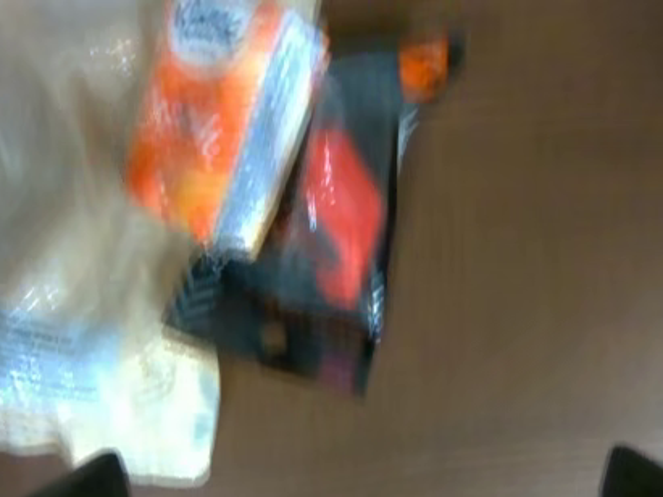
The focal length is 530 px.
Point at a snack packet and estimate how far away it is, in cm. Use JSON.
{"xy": [241, 58], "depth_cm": 15.6}
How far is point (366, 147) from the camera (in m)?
0.18
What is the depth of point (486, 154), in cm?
21.1
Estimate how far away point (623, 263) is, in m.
0.21
